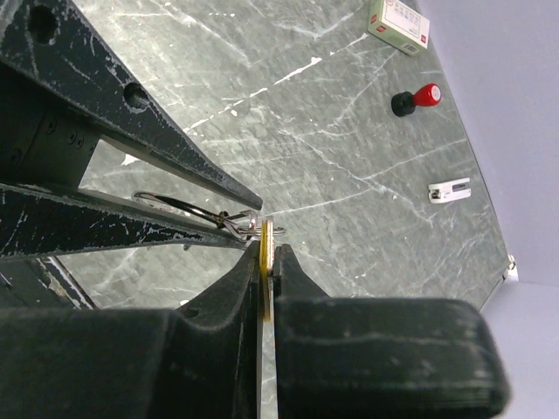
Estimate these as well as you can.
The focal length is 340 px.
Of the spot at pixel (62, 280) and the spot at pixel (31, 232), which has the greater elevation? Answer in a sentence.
The one that's higher is the spot at pixel (31, 232).
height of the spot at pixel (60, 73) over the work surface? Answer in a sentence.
The spot at pixel (60, 73) is 31.3 cm above the work surface.
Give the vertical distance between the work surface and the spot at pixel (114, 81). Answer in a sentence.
Relative to the work surface, the height of the spot at pixel (114, 81) is 30.3 cm.
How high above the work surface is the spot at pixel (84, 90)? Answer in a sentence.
Measured up from the work surface, the spot at pixel (84, 90) is at 30.7 cm.
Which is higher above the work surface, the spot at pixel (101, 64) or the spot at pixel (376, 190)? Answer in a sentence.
The one that's higher is the spot at pixel (101, 64).
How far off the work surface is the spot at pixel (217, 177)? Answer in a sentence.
Measured up from the work surface, the spot at pixel (217, 177) is at 27.7 cm.
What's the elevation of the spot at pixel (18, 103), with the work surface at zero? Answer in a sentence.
Relative to the work surface, the height of the spot at pixel (18, 103) is 29.1 cm.
